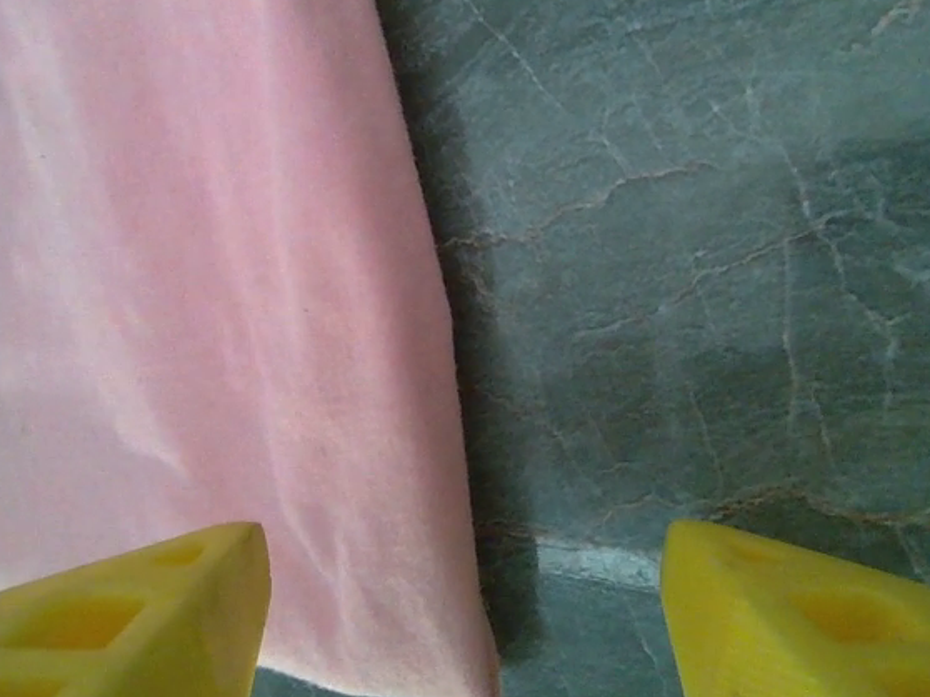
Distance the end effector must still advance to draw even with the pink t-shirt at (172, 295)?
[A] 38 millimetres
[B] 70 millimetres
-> B
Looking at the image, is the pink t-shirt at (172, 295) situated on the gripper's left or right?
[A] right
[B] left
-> B
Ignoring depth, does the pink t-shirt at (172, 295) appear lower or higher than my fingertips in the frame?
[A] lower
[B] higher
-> B
